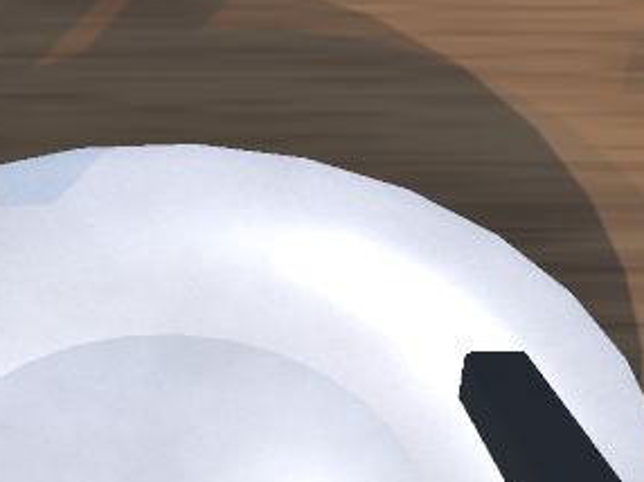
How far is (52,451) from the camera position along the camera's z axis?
178mm

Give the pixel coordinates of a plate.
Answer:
[167, 449]

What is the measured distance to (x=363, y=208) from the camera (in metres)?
0.149

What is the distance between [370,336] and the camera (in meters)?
0.171

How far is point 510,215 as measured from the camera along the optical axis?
17.5 cm

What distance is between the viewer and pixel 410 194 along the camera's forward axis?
148 mm

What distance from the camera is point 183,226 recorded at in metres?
0.148

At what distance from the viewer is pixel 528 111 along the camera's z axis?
16.5cm

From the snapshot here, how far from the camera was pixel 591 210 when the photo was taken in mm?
177
